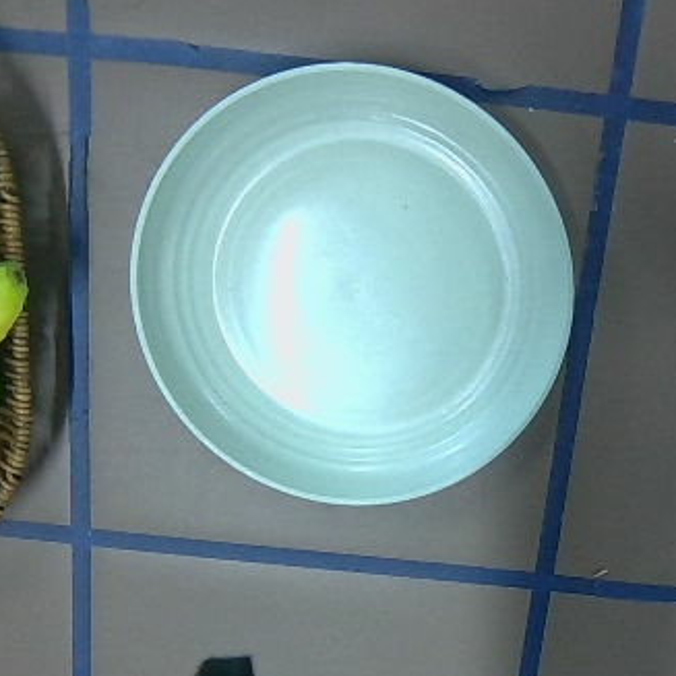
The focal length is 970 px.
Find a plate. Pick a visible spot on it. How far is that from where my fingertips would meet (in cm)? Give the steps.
Where the fingertips would meet: pixel (544, 675), depth ≈ 15.9 cm
Plate: pixel (356, 267), depth ≈ 44.6 cm
Ahead = object depth - fingertip depth = 44.6 - 15.9 = 28.7 cm
Right of the fingertips ≈ -6.6 cm
Down from the fingertips ≈ -11.8 cm
Straight-line distance = √(ahead² + right² + down²) = √(28.7² + (-6.6)² + (-11.8)²) = 31.7 cm
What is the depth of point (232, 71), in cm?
42.4
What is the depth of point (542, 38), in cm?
42.0
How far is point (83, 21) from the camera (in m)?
0.417
